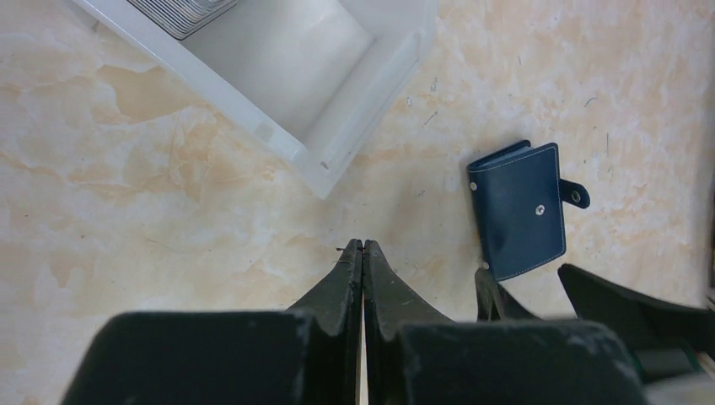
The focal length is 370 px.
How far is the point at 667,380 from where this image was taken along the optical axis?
14.1cm

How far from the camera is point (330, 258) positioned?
25.4cm

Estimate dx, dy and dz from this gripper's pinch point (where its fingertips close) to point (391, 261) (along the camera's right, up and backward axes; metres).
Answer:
(0.021, -0.025, -0.128)

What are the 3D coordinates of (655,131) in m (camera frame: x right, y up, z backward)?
(0.332, 0.081, -0.409)

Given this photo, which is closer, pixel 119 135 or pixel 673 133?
pixel 119 135

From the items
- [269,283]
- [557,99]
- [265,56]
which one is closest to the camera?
[265,56]

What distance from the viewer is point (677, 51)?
406 millimetres

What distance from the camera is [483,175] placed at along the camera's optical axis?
28.2cm

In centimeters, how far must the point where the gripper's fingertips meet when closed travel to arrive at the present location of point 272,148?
5.6

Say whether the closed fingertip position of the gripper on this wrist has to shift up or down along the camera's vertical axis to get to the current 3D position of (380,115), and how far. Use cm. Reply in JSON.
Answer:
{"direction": "up", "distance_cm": 7.2}

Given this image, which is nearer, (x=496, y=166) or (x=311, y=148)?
(x=311, y=148)

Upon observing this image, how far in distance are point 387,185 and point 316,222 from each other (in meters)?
0.059

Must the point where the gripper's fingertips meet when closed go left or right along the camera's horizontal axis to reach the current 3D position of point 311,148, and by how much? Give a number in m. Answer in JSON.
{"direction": "left", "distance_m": 0.030}

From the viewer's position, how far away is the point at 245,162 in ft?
0.723

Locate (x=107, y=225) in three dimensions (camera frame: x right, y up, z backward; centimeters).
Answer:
(-13.7, -1.2, -19.3)

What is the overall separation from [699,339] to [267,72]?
0.854ft

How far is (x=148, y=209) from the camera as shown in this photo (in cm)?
20.1

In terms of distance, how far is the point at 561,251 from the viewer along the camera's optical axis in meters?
0.320

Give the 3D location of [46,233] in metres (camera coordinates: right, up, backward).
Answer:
(-0.161, -0.016, -0.182)

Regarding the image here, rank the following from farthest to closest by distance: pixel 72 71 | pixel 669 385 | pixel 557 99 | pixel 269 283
pixel 557 99 > pixel 269 283 > pixel 72 71 > pixel 669 385

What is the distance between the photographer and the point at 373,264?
0.374 ft

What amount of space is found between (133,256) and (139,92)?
9.0 centimetres

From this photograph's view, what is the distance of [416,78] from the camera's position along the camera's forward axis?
26.3 centimetres

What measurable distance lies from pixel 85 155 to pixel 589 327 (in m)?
0.226

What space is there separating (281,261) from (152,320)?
21.1 cm

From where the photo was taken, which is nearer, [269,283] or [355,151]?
[355,151]

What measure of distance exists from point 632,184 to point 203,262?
0.444 metres
